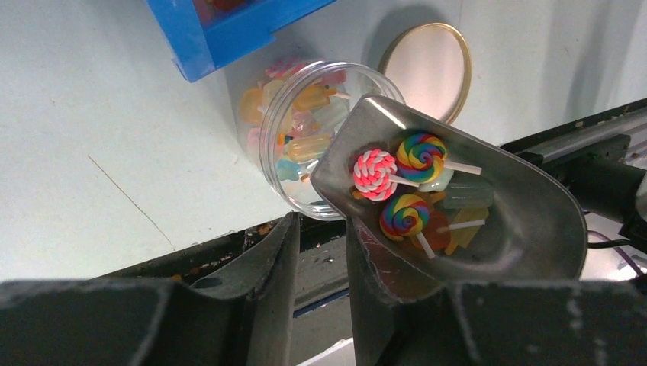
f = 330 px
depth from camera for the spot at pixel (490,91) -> I'd say 29.0 cm.
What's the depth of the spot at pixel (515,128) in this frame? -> Around 32.4 cm.
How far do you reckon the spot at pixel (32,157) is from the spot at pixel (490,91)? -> Looks like 32.7 cm.
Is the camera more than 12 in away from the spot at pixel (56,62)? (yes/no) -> No.
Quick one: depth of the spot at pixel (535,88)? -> It's 31.7 cm away.
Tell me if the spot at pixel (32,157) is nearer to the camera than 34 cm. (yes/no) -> Yes.
